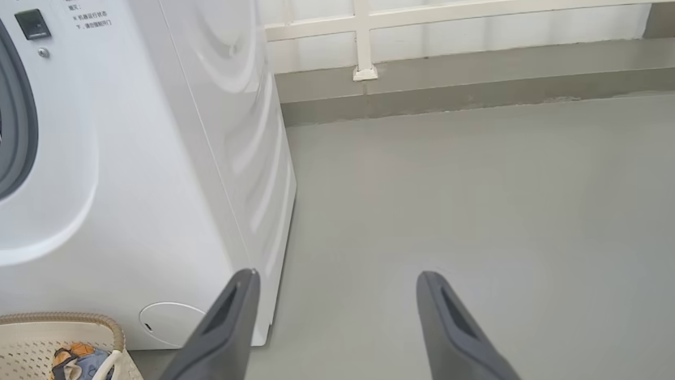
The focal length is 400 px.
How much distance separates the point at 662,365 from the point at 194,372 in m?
0.610

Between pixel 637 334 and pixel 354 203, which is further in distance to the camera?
pixel 354 203

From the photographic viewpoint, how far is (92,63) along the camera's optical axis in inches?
12.56

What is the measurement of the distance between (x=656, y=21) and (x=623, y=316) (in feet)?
3.384

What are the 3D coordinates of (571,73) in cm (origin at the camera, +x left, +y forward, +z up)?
(-58.9, 104.4, 29.3)

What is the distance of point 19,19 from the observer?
312 mm

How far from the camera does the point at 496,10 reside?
1.069m

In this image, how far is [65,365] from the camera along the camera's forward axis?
0.463 m

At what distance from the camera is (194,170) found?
378 millimetres

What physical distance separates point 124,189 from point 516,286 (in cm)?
54.1

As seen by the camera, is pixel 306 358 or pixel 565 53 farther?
pixel 565 53

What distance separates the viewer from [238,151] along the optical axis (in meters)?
0.500

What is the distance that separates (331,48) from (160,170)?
0.941 metres

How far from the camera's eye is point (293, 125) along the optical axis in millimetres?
1141

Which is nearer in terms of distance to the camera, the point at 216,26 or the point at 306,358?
the point at 216,26

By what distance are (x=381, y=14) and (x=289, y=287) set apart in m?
0.780

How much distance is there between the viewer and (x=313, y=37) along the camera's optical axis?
47.33 inches

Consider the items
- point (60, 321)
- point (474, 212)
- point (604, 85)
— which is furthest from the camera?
point (604, 85)

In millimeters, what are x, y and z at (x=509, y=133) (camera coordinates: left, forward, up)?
(-405, 973, 132)

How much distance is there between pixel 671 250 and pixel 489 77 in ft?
2.012

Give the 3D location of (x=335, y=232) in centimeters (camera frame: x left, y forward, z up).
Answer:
(0.3, 75.0, -8.1)

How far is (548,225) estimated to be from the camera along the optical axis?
0.700 meters

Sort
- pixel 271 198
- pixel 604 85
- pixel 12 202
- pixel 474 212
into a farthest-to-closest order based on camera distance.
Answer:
pixel 604 85 → pixel 474 212 → pixel 271 198 → pixel 12 202
